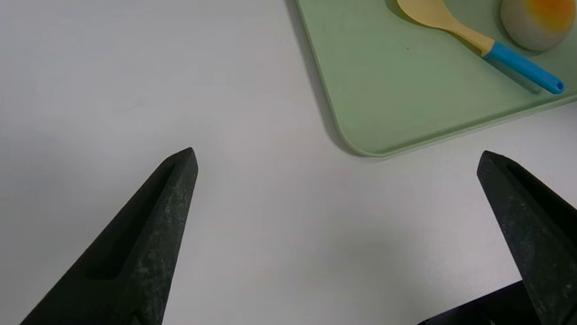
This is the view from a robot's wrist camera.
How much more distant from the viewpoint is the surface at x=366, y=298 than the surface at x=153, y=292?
218mm
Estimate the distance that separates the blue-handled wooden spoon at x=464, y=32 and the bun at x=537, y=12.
64mm
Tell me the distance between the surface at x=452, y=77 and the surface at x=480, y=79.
27mm
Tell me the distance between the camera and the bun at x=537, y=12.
322mm
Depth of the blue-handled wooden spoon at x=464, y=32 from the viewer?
334mm
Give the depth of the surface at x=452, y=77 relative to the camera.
335mm
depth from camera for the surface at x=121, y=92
306mm
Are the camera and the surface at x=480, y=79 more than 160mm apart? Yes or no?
Yes
